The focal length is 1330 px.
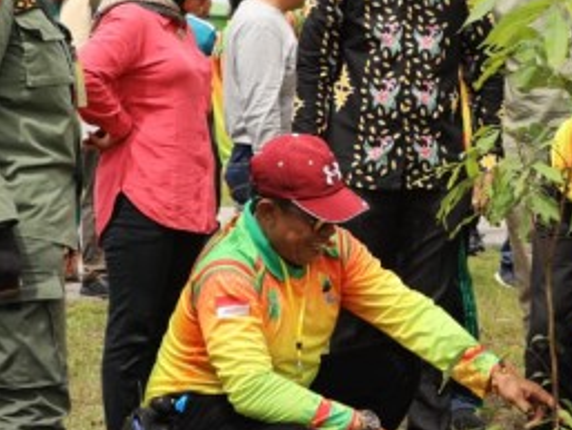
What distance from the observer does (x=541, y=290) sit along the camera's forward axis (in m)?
4.25

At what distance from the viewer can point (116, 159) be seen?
4.65m

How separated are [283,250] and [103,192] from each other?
90 cm

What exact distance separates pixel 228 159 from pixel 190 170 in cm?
289

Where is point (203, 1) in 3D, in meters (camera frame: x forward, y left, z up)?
(4.84, 0.30, 0.77)

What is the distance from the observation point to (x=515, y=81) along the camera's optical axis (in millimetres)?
3734

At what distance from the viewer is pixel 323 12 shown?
4761 mm

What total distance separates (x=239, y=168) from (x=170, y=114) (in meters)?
2.47

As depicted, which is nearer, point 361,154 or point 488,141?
point 488,141

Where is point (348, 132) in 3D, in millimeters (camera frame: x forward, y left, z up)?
(4778, -225, 296)

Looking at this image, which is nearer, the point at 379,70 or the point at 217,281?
the point at 217,281

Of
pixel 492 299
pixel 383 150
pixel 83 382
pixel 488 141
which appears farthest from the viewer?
pixel 492 299

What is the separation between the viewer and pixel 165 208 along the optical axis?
462cm

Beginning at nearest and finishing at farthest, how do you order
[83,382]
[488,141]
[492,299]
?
1. [488,141]
2. [83,382]
3. [492,299]

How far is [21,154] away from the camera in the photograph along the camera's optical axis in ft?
11.9

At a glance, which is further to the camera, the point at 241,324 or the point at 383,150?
the point at 383,150

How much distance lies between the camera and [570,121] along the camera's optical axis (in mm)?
4315

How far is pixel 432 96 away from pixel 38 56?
5.54 feet

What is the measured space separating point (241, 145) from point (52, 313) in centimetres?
336

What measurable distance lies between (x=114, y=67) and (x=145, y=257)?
652 mm

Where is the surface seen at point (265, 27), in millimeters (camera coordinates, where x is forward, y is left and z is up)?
(6636, 99, 934)

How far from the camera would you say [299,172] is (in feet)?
12.7

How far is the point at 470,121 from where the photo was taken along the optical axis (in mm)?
4976
